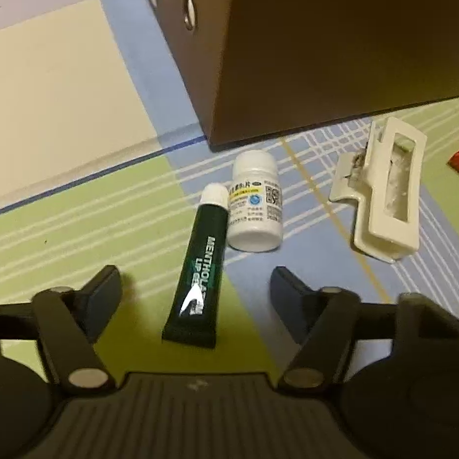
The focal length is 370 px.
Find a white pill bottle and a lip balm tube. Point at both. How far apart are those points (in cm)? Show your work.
White pill bottle: at (254, 208), depth ≈ 17.1 cm
Lip balm tube: at (197, 275), depth ≈ 16.9 cm
Gap across the image ≈ 4.1 cm
Depth gap = 17.1 − 16.9 = 0.2 cm
Distance = √(gap across the image² + depth gap²) = √(4.1² + 0.2²) = 4.1 cm
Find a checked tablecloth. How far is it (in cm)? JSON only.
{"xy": [17, 107], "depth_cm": 22.2}
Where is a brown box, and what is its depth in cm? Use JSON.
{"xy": [353, 32], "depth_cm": 15.6}
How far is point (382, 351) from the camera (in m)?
0.156
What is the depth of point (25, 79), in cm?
23.4
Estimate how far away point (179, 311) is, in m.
0.163
